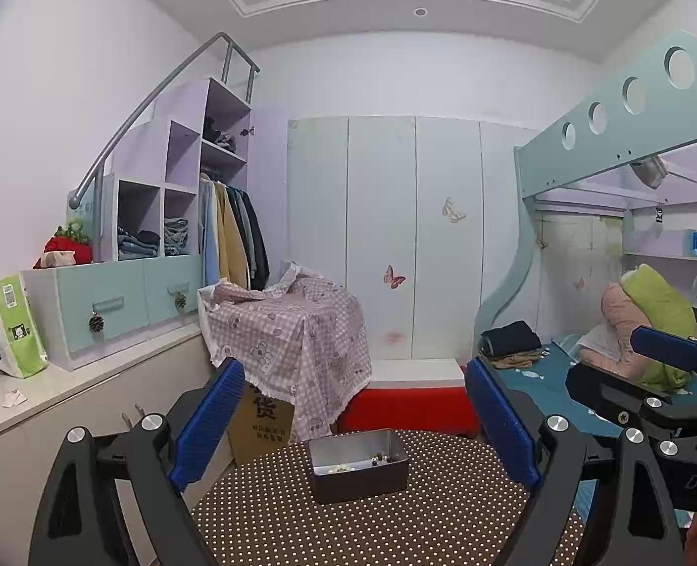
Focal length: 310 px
Tell me the distance between the camera and the spot at (308, 47). Measure in metres. Number only.
1.68

Where in the image do you see the pink checked cover, and how far from the camera (in metres)?
(297, 327), 1.06 m

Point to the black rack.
No black rack visible.

Depth estimate for the red box, please. Measure in metres. Number only.
1.47

